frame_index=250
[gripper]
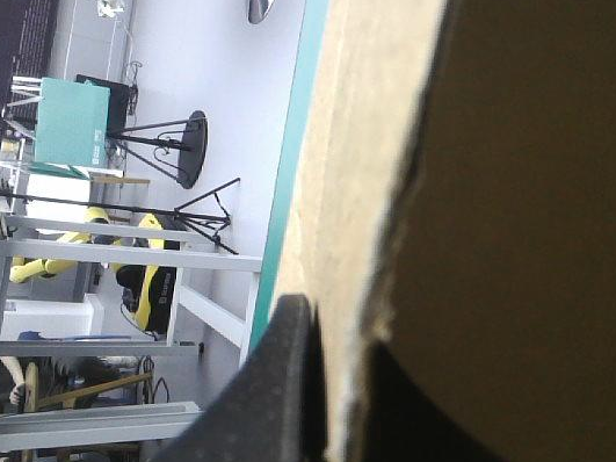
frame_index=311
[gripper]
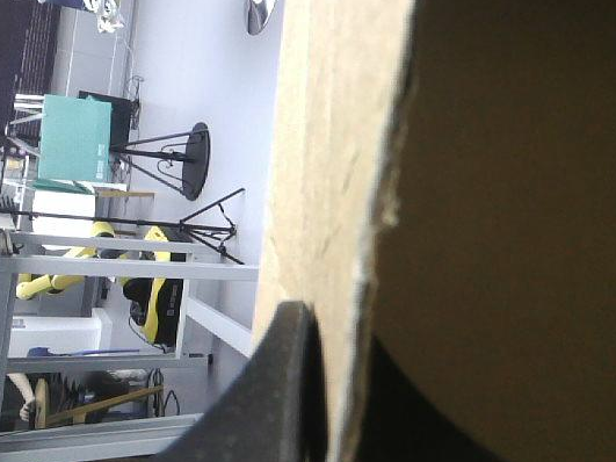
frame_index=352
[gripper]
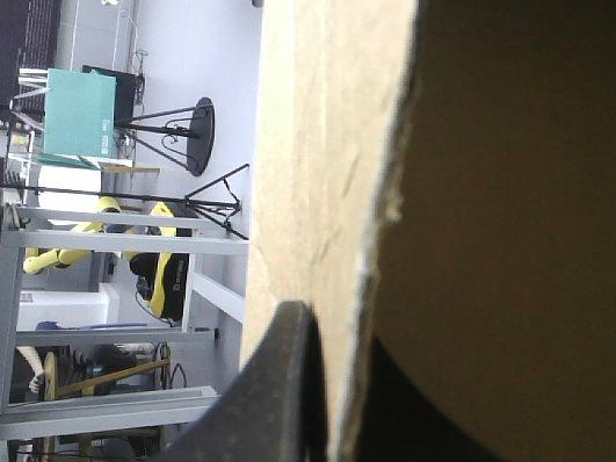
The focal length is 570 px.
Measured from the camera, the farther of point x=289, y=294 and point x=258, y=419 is point x=289, y=294.
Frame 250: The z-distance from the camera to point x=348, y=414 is 78 millimetres.
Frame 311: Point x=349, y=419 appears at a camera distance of 77 millimetres.
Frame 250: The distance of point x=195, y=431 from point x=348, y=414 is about 20 millimetres.
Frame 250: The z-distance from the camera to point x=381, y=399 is 81 millimetres.
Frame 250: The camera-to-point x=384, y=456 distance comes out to 67 millimetres.
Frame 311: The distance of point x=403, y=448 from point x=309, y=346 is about 32 millimetres.
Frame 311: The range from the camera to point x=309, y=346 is 98 millimetres.
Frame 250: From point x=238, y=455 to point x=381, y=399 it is 22 millimetres.
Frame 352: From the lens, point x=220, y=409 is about 79 millimetres away.
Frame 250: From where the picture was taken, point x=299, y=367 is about 90 millimetres away.
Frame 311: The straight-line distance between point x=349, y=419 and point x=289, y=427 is 8 millimetres.
